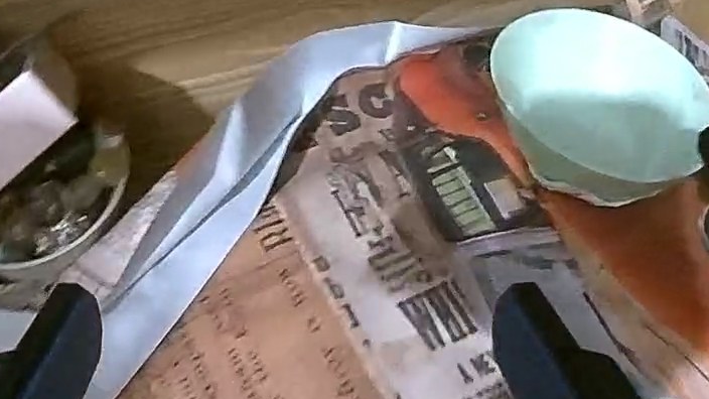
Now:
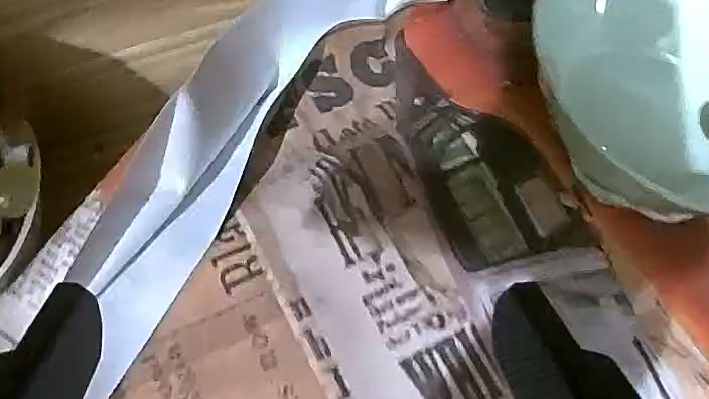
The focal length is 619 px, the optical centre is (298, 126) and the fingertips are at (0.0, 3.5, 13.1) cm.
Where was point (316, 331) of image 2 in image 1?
[333, 280]
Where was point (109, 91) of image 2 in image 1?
[174, 111]
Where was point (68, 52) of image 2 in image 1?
[146, 79]
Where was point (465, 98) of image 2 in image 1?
[448, 125]
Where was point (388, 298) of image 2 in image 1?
[387, 259]
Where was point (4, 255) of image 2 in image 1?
[97, 215]
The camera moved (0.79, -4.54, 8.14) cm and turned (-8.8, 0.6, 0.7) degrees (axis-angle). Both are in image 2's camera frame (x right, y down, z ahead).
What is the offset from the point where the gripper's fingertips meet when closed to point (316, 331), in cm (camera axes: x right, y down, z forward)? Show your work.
In image 1: (333, 280)
Lens distortion: small
Without the rotation = (333, 280) rotated by (8.8, -0.6, -0.7) degrees = (327, 182)
Parallax in y = 182 - 331 = -149 px
Pixels from centre = 182 - 126 = 56 px
Depth = (focal length * move down - pixels from centre * move ahead) / parallax = (619 * (-4.54) - 56 * 8.14) / (-149) = (-2810.26 - 455.84) / (-149) = -3266.1 / (-149) = 21.9 cm
Right of the camera: about 0.7 cm
Down from the camera: about 7.6 cm
From the fingertips = (right, down, depth) - fingertips = (0.7, 7.6, 21.9) - (0.0, 3.5, 13.1) = (0.7, 4.1, 8.8) cm
Is that point where the fingertips would close? no
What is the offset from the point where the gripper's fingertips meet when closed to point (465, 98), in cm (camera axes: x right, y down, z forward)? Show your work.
In image 1: (448, 125)
Lens distortion: small
Without the rotation = (448, 125) rotated by (8.8, -0.6, -0.7) degrees = (442, 27)
Parallax in y = 27 - 98 = -71 px
Pixels from centre = 27 - 126 = -99 px
Depth = (focal length * move down - pixels from centre * move ahead) / parallax = (619 * (-4.54) - (-99) * 8.14) / (-71) = (-2810.26 - (-805.86)) / (-71) = -2004.4 / (-71) = 28.2 cm
Right of the camera: about 7.8 cm
Down from the camera: about -1.3 cm
From the fingertips = (right, down, depth) - fingertips = (7.8, -1.3, 28.2) - (0.0, 3.5, 13.1) = (7.8, -4.8, 15.1) cm
Is that point where the fingertips would close? no
